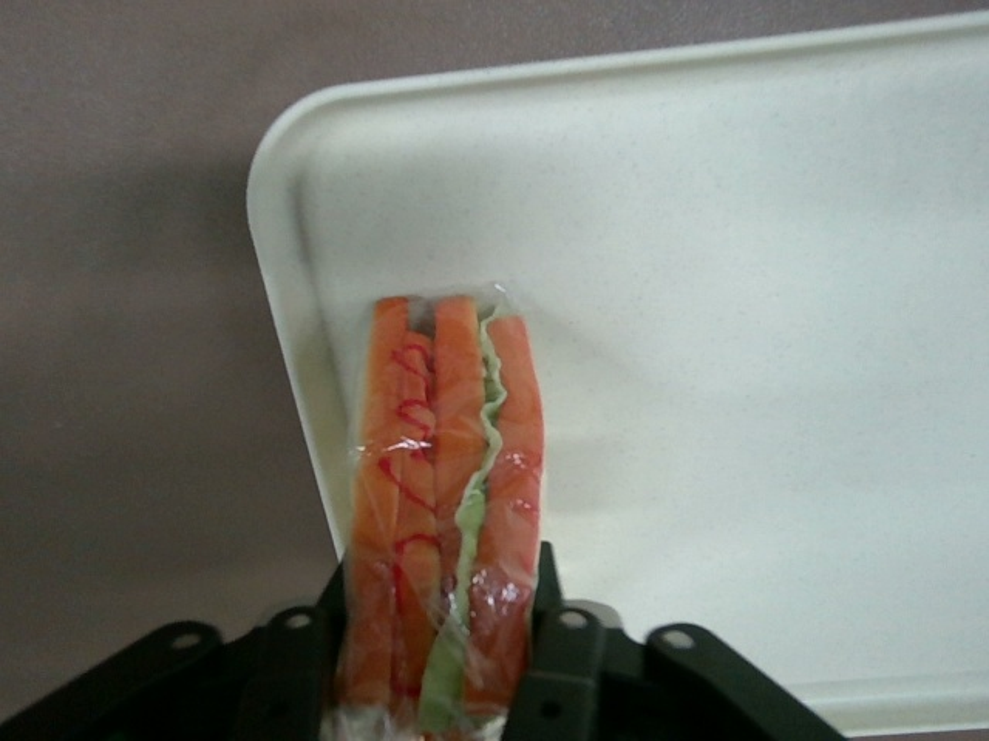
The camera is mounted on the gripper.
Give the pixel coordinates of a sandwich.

[448, 496]

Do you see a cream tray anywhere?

yes

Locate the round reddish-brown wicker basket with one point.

round reddish-brown wicker basket not found

